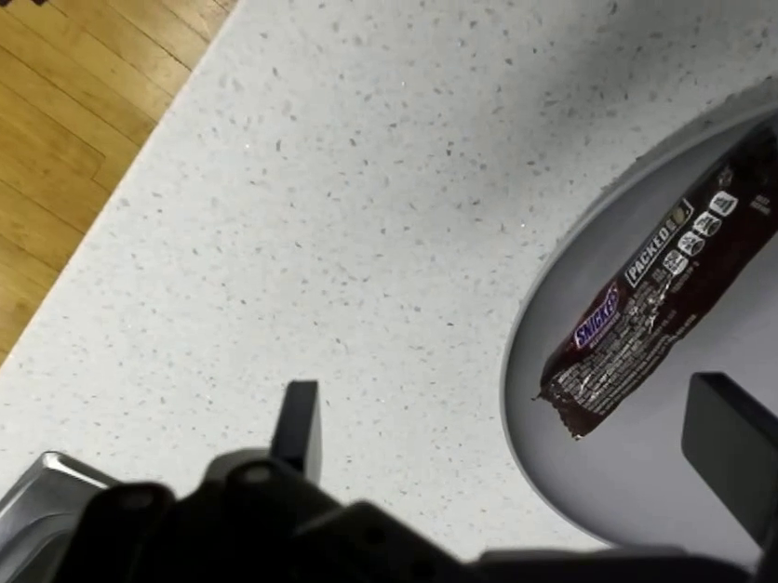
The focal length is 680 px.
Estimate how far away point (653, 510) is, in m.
0.361
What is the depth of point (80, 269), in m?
0.304
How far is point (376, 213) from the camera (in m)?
0.276
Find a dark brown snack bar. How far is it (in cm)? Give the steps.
Location: (735, 207)
Endpoints: (638, 249), (708, 310)
Apparent size = sqrt((708 - 638)^2 + (310 - 249)^2) = 93 px
True size ≈ 3.4 cm
Distance from the camera = focal length * true size / apparent size = 680 * 3.4 / 93 = 24.9 cm
